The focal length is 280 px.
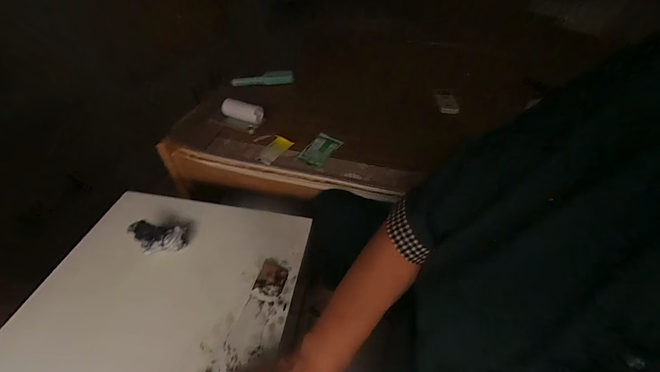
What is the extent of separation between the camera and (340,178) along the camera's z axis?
2.048 feet

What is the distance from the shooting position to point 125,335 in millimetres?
411

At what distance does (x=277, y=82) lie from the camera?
0.880 metres

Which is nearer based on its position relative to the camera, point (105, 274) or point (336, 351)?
point (336, 351)

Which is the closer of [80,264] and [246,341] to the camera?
[246,341]

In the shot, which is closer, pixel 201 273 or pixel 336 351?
pixel 336 351

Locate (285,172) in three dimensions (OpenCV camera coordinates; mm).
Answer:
(-102, -30, 645)

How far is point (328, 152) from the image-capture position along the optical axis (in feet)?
2.184

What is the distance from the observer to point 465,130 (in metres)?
0.791

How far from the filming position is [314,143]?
27.16 inches

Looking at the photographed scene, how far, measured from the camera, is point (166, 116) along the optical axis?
0.729 m

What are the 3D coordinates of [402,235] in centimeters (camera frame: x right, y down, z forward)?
(8.1, 5.5, 31.6)

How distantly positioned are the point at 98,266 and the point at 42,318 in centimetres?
9.0

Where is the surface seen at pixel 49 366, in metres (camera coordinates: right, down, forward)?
(-0.381, 0.245, 0.386)

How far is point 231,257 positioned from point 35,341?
27.9 centimetres

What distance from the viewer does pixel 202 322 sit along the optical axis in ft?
1.352

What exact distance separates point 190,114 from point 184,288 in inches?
18.08

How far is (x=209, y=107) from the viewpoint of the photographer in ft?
2.400

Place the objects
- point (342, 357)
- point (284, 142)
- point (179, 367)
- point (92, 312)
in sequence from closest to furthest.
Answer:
point (342, 357) → point (179, 367) → point (92, 312) → point (284, 142)

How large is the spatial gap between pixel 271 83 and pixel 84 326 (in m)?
0.718

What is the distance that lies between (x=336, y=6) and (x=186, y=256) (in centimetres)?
50.5

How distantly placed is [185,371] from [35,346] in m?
0.228

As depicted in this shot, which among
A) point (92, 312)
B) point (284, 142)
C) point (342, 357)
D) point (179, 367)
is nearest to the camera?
point (342, 357)
